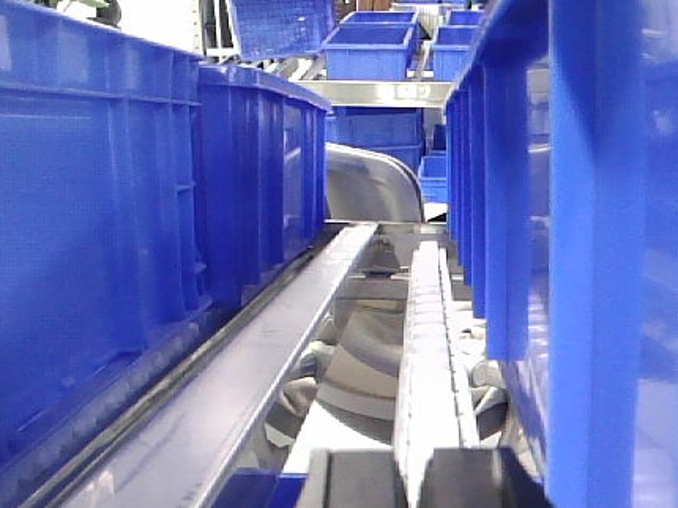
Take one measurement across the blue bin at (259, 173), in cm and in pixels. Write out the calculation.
Real size: about 17.0 cm
Endpoints: (254, 292), (264, 73)
Size in pixels = sqrt((264 - 254)^2 + (292 - 73)^2) = 219 px
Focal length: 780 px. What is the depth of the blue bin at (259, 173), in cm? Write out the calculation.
Distance from the camera = focal length * real size / size in pixels = 780 * 17.0 / 219 = 60.5 cm
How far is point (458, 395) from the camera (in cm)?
46.8
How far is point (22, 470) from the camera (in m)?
0.299
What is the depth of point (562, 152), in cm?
20.4
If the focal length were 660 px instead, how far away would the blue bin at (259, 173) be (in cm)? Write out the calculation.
Distance from the camera = focal length * real size / size in pixels = 660 * 17.0 / 219 = 51.2 cm
